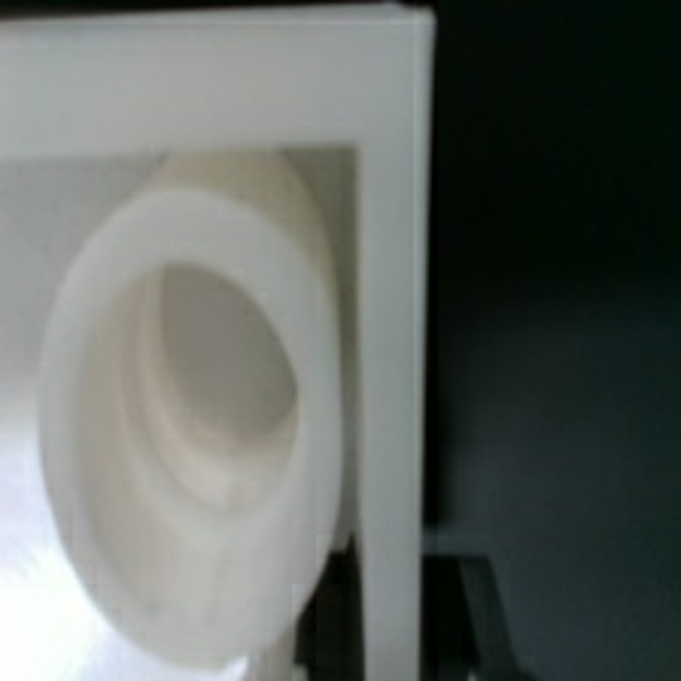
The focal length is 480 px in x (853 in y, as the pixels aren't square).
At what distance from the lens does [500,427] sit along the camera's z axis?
97 mm
